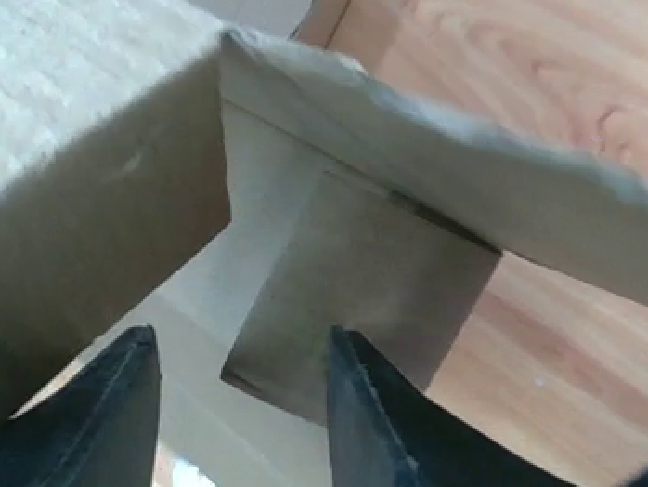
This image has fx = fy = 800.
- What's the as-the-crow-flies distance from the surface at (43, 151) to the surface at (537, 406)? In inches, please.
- 12.7 in.
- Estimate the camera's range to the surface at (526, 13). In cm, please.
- 40.7 cm.
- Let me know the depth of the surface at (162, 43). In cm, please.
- 9.6 cm.
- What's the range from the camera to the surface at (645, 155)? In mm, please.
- 380 mm.
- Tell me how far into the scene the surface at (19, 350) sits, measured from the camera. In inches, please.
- 3.9 in.
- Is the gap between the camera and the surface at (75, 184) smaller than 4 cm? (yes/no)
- No.
